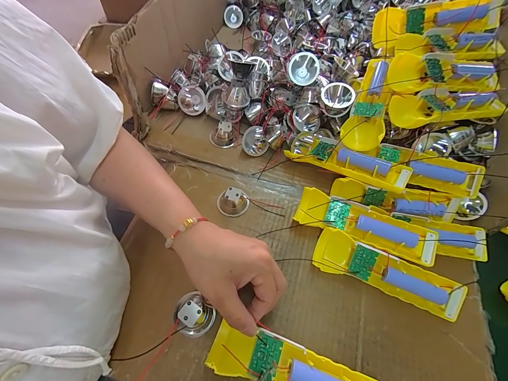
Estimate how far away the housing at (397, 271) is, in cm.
27.4
